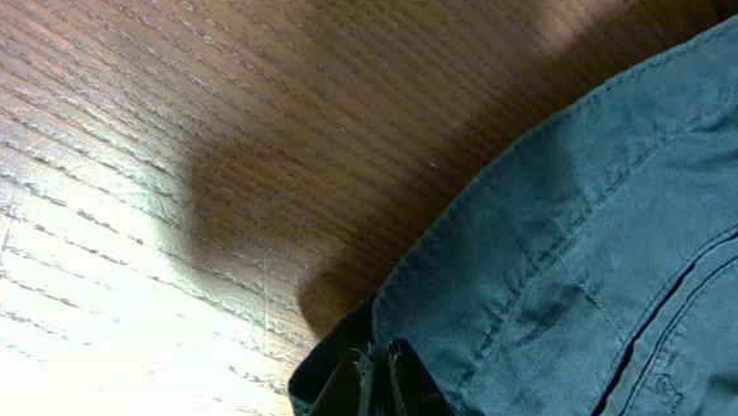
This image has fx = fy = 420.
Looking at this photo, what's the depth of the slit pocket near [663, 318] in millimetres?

The camera is 153 mm from the slit pocket near [663, 318].

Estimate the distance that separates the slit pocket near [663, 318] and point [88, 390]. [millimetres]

Around 190 mm.

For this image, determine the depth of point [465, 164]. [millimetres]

Roughly 127 mm.

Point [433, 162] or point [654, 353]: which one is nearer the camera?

point [433, 162]

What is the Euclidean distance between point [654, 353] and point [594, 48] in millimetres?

Approximately 115 mm.

